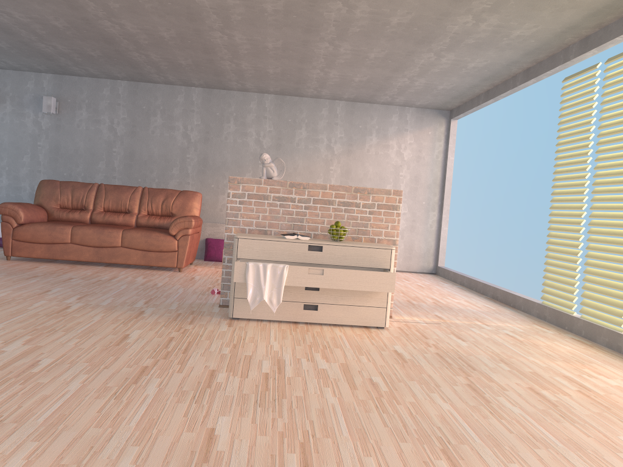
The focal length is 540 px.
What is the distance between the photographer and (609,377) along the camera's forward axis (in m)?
3.14

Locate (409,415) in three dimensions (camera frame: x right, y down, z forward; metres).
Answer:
(0.42, 0.78, 2.31)

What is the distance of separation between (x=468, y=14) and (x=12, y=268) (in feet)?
16.2

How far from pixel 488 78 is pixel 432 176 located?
2.20 metres

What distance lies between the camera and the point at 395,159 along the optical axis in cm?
806

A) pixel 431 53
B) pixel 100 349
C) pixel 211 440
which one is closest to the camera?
pixel 211 440

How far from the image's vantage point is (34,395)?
2.20 metres

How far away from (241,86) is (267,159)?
11.4 feet

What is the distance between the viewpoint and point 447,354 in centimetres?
340

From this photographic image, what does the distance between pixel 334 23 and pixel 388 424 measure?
3.61 m

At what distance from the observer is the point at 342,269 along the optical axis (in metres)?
3.73

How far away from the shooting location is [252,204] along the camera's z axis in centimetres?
432

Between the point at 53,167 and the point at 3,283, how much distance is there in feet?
11.6

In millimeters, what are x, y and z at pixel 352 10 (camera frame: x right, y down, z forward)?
(331, -1802, 4349)

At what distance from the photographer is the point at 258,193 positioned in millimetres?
4319

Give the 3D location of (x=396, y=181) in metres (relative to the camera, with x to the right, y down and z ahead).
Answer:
(1.27, -0.78, 8.07)

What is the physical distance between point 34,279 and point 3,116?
3.85 meters

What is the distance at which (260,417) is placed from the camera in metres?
2.16

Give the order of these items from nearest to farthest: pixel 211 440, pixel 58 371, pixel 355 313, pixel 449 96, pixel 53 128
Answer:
pixel 211 440 → pixel 58 371 → pixel 355 313 → pixel 449 96 → pixel 53 128

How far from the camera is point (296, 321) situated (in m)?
3.93

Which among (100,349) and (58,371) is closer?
(58,371)

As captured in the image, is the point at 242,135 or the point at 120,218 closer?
the point at 120,218

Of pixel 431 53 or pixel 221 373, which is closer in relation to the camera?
pixel 221 373
